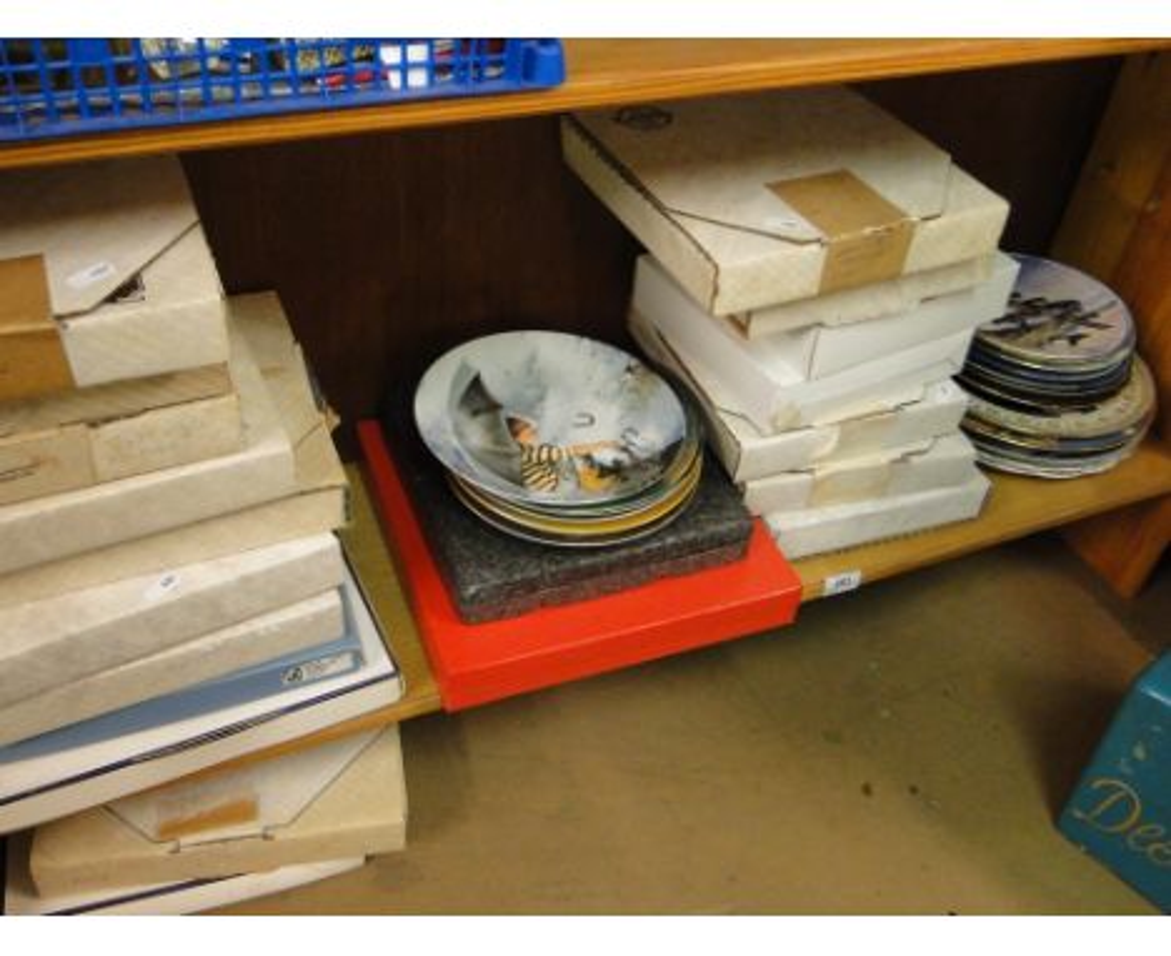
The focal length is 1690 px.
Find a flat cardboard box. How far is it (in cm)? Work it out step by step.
Pixel: (779, 193)
Opposite edges: (569, 163), (1004, 218)
Apparent size = sqrt((1004 - 569)^2 + (218 - 163)^2) = 438 px
Physical size ≈ 29.9 cm
Depth = focal length * physical size / apparent size = 1690 * 29.9 / 438 = 115.4 cm
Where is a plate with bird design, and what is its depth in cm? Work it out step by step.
Pixel: (551, 419)
Opposite edges: (416, 401), (699, 441)
Apparent size = sqrt((699 - 416)^2 + (441 - 401)^2) = 286 px
Physical size ≈ 21.1 cm
Depth = focal length * physical size / apparent size = 1690 * 21.1 / 286 = 124.7 cm
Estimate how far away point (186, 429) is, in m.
1.013
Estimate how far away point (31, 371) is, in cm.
93.6
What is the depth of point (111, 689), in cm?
107.1
